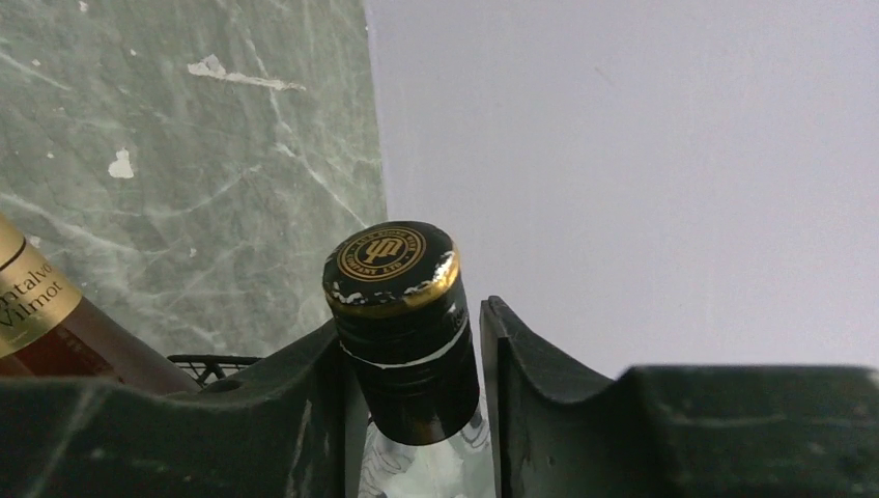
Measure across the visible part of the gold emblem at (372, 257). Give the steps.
True span ≈ 1.8 cm
Edge pixels: (343, 271), (422, 236)
Span in pixels = sqrt((422 - 343)^2 + (271 - 236)^2) = 86 px
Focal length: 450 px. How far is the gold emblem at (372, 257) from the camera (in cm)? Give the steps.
Distance from the camera = focal length * true span / span in pixels = 450 * 1.8 / 86 = 9.4 cm
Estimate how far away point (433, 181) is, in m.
0.450
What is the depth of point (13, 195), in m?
0.157
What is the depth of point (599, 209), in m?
0.423
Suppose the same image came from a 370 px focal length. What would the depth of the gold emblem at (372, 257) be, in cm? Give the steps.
Distance from the camera = focal length * true span / span in pixels = 370 * 1.8 / 86 = 7.7 cm
